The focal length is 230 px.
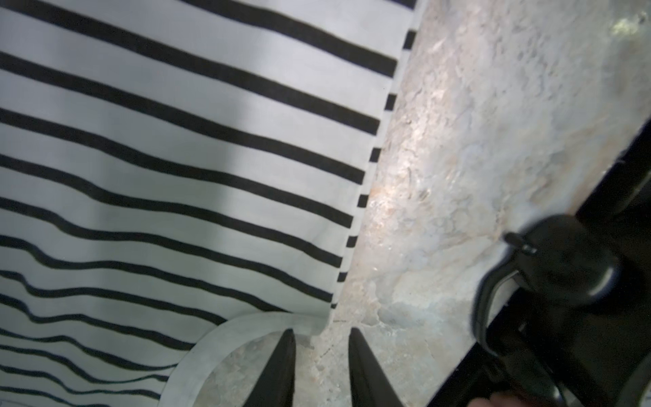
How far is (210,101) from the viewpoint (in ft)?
0.280

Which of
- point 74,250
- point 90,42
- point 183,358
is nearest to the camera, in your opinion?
point 90,42

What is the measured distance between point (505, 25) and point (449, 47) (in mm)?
20

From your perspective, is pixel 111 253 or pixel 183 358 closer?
pixel 111 253

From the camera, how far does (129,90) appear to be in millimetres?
84

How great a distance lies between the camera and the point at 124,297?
0.385ft

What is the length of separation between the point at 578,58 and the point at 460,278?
93 millimetres

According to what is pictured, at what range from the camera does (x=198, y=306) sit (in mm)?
120

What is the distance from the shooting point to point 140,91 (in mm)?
84

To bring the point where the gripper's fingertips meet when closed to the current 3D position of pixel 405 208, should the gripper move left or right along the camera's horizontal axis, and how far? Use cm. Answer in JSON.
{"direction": "right", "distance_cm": 3.8}

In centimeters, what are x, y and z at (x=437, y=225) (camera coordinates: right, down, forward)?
(5.3, 0.7, 10.5)

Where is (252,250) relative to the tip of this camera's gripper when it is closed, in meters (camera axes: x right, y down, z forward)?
(-0.032, -0.032, 0.014)

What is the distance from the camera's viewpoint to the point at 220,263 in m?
0.111

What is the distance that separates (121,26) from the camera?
3.02 inches

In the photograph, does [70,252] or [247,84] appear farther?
[70,252]

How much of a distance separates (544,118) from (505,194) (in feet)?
0.099

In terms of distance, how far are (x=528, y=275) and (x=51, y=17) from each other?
20.5 centimetres

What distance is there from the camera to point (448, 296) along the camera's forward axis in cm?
11.9

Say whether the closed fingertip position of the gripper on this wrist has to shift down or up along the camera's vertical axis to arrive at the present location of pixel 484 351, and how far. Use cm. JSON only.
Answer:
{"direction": "down", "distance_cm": 2.5}

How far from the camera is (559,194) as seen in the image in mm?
100

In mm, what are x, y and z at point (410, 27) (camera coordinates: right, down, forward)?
(31, -58, 79)

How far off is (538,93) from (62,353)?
0.264 meters

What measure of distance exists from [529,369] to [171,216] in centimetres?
18.6

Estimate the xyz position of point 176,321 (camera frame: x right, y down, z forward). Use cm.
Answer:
(-7.8, 5.7, 12.3)

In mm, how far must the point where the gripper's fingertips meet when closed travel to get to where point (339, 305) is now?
28

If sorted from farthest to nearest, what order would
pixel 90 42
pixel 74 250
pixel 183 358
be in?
pixel 183 358 > pixel 74 250 > pixel 90 42
